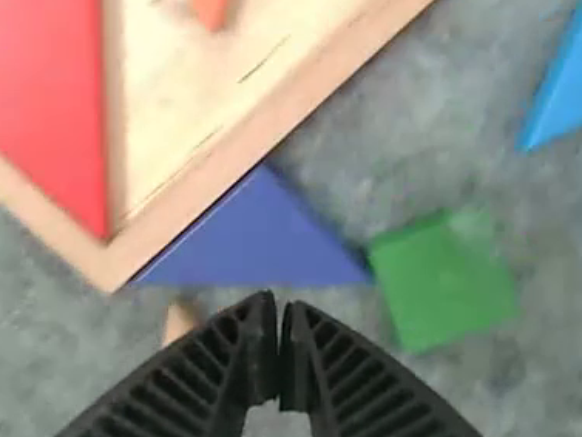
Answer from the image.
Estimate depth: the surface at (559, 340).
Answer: Roughly 8.8 inches from the viewpoint.
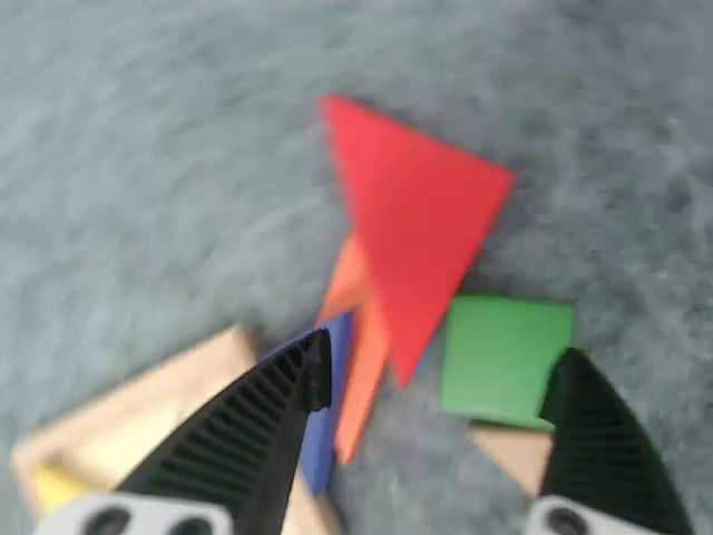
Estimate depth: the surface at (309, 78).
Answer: Roughly 6.7 inches from the viewpoint.
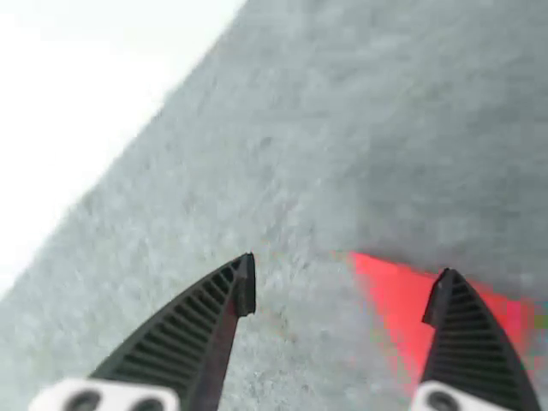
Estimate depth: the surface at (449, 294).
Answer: Roughly 4.2 inches from the viewpoint.
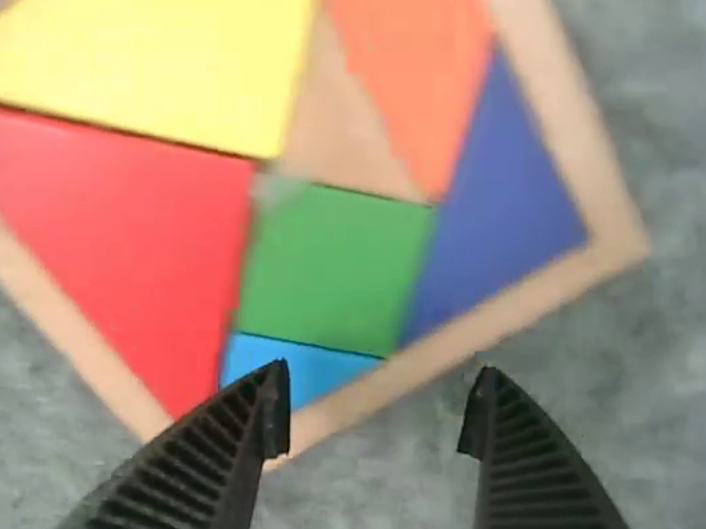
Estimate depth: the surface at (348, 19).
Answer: Roughly 5.0 inches from the viewpoint.
